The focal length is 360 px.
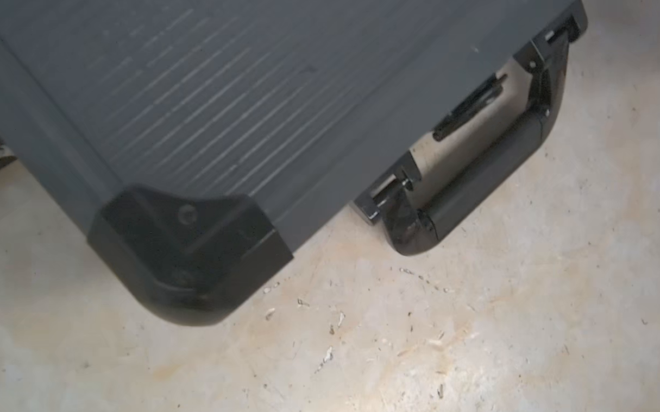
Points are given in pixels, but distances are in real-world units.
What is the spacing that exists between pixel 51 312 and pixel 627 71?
1.266 ft

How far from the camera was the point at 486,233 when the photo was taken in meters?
0.236

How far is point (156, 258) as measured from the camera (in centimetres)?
11.0

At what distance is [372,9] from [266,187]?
0.069m

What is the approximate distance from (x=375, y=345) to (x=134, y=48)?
0.185 meters

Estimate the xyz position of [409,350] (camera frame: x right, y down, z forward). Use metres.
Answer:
(0.049, 0.084, 0.222)

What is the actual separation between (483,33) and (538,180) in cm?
14.0

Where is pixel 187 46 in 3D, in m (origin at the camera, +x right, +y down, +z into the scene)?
(-0.046, -0.048, 0.120)

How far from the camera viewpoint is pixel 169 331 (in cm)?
19.9

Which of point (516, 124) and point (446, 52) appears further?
point (516, 124)

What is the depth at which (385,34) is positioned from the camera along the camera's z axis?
0.132 m

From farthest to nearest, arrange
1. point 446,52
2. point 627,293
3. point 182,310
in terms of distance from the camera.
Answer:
1. point 627,293
2. point 446,52
3. point 182,310

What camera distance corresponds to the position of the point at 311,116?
12.5cm

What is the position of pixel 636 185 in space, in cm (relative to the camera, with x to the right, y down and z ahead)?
(20.8, -1.2, 25.7)

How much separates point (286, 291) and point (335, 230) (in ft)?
0.146

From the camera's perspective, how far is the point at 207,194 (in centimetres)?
11.7

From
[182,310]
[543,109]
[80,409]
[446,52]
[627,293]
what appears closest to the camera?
[182,310]

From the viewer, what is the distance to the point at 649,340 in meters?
0.252

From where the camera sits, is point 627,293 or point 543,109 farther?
point 627,293

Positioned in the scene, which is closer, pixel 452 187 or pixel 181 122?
pixel 181 122

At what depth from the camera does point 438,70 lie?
5.29 inches

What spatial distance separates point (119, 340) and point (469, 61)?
0.697ft

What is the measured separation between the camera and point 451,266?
0.755 feet
